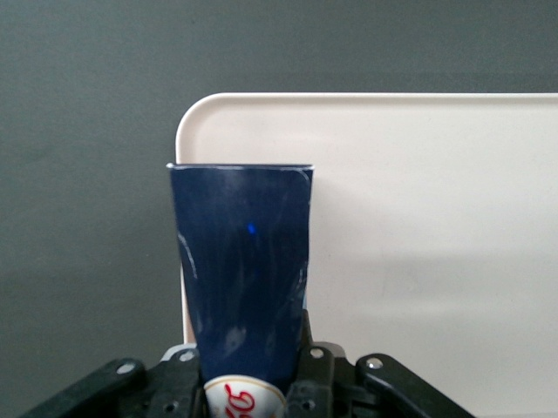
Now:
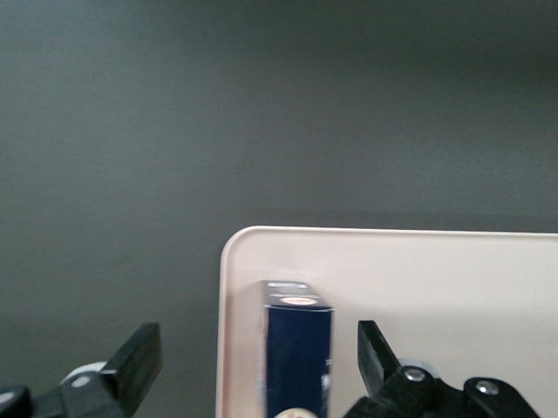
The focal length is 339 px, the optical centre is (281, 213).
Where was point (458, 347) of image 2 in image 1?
[507, 252]
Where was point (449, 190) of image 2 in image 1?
[505, 40]
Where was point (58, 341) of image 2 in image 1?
out of view
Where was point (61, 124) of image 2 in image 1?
out of view
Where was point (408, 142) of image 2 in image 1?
out of view
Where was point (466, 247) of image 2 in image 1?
[524, 120]
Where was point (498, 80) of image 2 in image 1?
out of view
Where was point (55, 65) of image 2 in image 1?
out of view
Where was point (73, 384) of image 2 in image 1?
on the gripper
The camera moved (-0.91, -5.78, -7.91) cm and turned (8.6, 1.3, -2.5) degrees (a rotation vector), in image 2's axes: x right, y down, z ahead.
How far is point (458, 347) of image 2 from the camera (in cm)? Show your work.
In image 1: (507, 252)
Lens distortion: small
Corrected for the turn = (507, 252) rotated by (-8.6, -1.3, 2.5) degrees = (500, 314)
Parallax in x = 500 - 458 = 42 px
Pixels from centre = 500 - 281 = 219 px
Depth = (focal length * move right - pixels from centre * move ahead) / parallax = (339 * (-0.91) - 219 * (-7.91)) / 42 = (-308.49 - (-1732.29)) / 42 = 1423.8 / 42 = 33.9 cm
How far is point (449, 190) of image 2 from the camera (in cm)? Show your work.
In image 1: (505, 40)
Lens distortion: small
Corrected for the turn = (505, 40) rotated by (-8.6, -1.3, 2.5) degrees = (487, 111)
Parallax in y = 111 - 190 = -79 px
Pixels from centre = 111 - 213 = -102 px
Depth = (focal length * move down - pixels from centre * move ahead) / parallax = (339 * (-5.78) - (-102) * (-7.91)) / (-79) = (-1959.42 - 806.82) / (-79) = -2766.24 / (-79) = 35.0 cm
